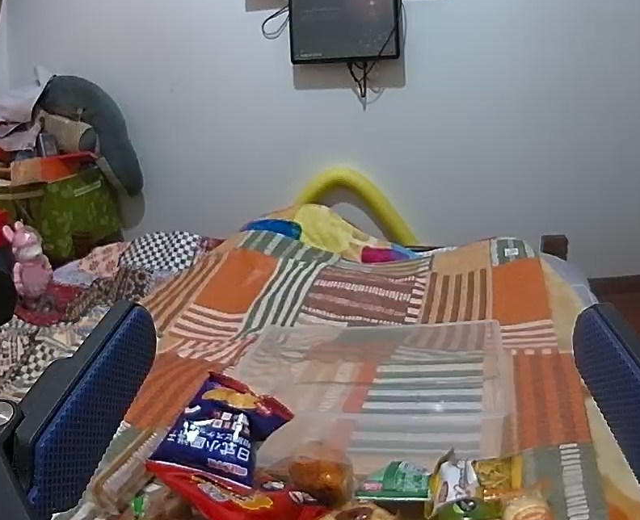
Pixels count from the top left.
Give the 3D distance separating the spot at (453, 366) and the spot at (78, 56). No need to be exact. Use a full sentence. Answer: The distance from the spot at (453, 366) to the spot at (78, 56) is 7 feet.
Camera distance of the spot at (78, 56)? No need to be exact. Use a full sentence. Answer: The camera is separated from the spot at (78, 56) by 6 feet.
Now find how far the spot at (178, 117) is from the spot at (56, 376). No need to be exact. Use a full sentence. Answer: Between the spot at (56, 376) and the spot at (178, 117), the distance is 6 feet.
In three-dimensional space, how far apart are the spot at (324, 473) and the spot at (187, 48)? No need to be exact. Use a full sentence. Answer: The direct distance between the spot at (324, 473) and the spot at (187, 48) works out to 6 feet.
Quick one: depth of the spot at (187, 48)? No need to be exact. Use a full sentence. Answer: The range from the camera to the spot at (187, 48) is 6 feet.
